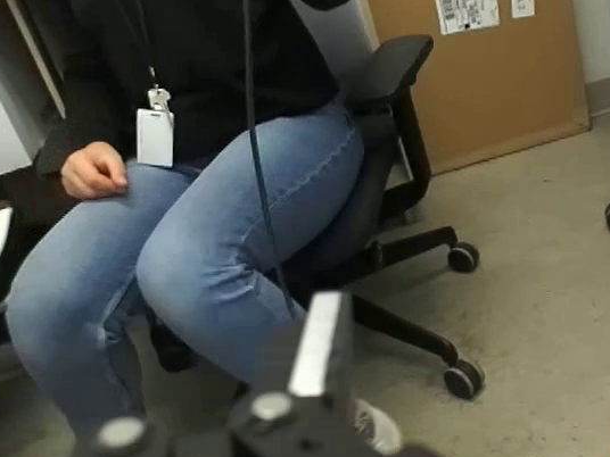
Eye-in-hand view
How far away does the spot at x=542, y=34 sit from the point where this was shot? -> 2.19 metres
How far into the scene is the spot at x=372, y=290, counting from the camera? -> 1.97 metres
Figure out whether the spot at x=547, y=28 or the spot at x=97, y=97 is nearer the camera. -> the spot at x=97, y=97
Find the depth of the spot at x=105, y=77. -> 1.39 metres
